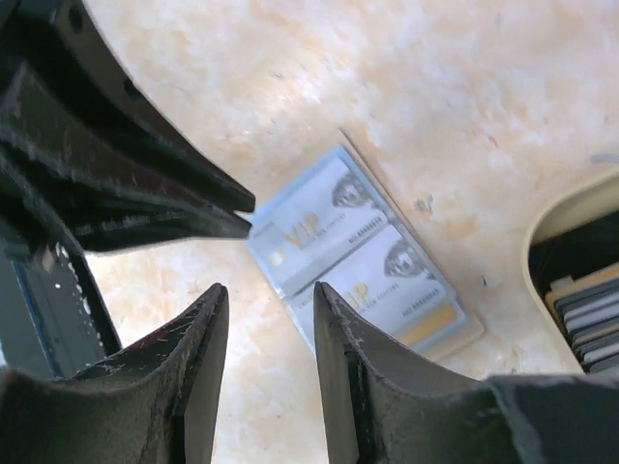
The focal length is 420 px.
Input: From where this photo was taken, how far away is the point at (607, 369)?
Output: The point at (607, 369) is at a depth of 0.209 m.
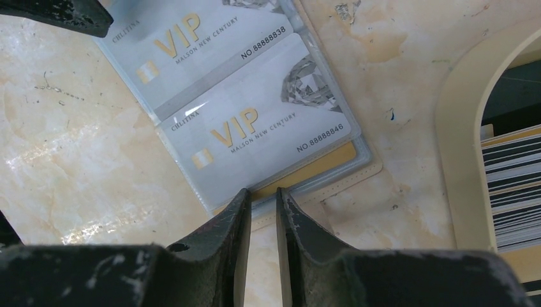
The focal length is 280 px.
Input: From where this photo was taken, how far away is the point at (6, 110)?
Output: The point at (6, 110) is at a depth of 0.175 m.
